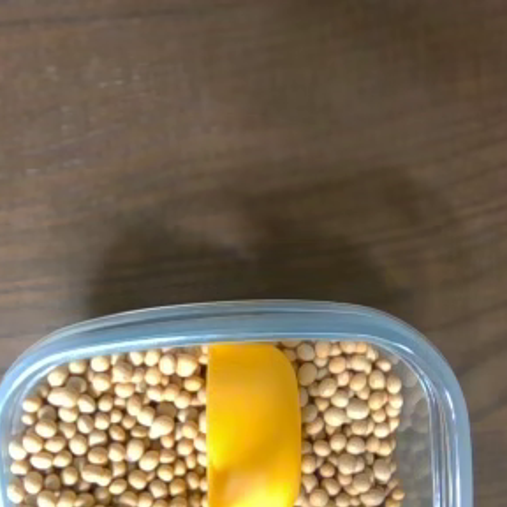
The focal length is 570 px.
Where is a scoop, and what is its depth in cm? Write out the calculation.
Location: (254, 432)
Opposite edges: (208, 488), (298, 488)
Size in pixels = 298 - 208 = 90 px
Real size ≈ 3.2 cm
Depth = focal length × real size / size in pixels = 570 × 3.2 / 90 = 20.3 cm
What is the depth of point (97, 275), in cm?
25.4
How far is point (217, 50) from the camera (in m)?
0.238
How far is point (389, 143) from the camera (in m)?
0.241
